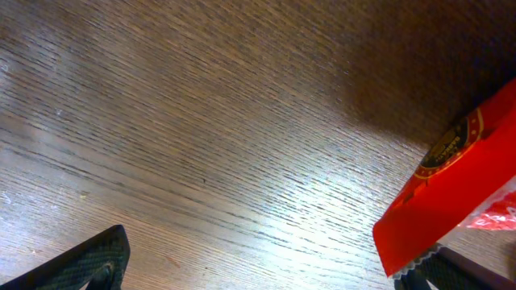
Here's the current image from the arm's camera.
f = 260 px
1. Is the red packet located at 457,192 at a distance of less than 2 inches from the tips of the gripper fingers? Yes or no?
No.
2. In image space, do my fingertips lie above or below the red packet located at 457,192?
Below.
